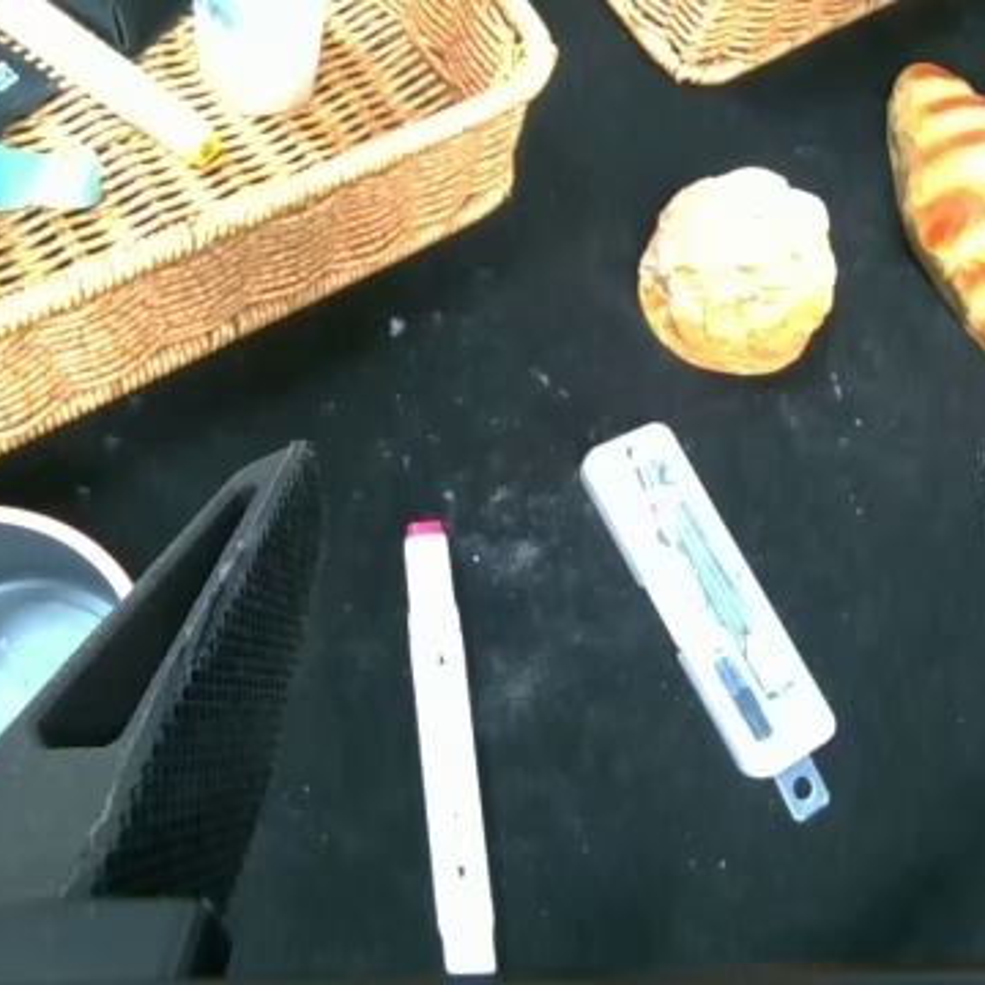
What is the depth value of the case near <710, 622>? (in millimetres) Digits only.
302
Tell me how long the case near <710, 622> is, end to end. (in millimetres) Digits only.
146
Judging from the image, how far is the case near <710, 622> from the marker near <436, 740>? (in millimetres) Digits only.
99
